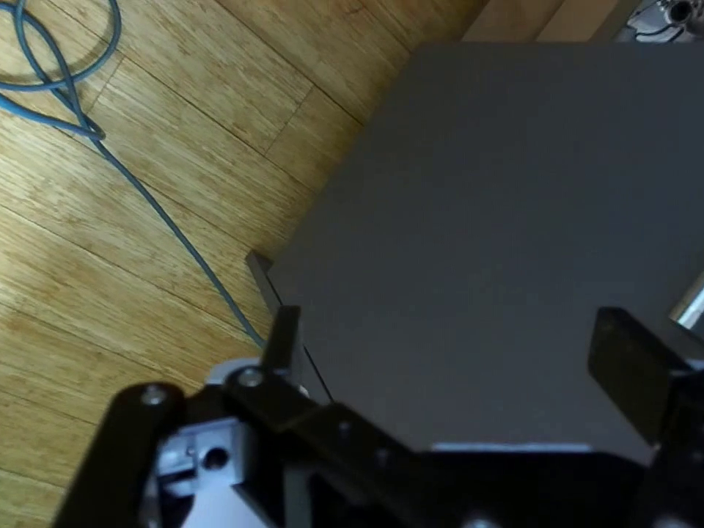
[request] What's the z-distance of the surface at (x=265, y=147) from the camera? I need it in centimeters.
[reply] 86.0 cm
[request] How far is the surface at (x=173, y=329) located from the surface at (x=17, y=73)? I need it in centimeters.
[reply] 44.5 cm
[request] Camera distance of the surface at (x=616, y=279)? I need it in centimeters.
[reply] 36.6 cm
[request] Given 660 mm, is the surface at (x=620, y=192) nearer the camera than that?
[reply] Yep
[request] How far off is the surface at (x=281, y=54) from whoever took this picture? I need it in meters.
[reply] 0.816 m
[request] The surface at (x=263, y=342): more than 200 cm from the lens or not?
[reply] Nope
